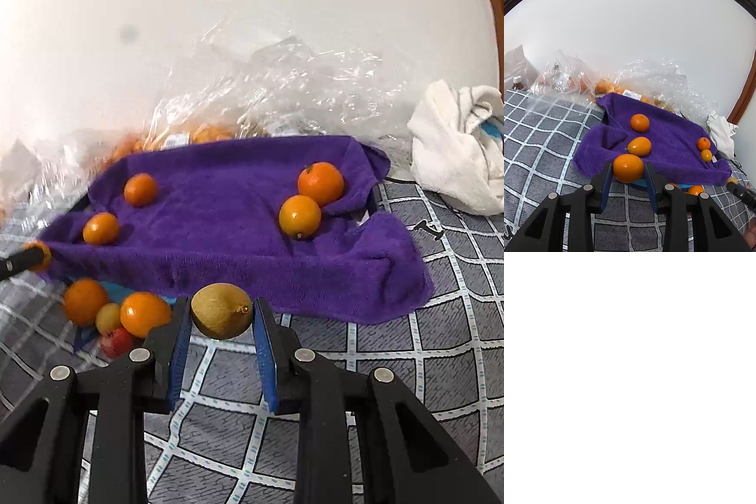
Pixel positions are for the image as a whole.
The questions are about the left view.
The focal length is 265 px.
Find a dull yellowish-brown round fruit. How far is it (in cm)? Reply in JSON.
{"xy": [221, 316], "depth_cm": 10.6}
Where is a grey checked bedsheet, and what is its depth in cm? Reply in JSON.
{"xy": [431, 353], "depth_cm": 10.7}
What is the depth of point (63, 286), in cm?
23.3
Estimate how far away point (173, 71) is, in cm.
39.6
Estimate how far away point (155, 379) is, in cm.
6.7
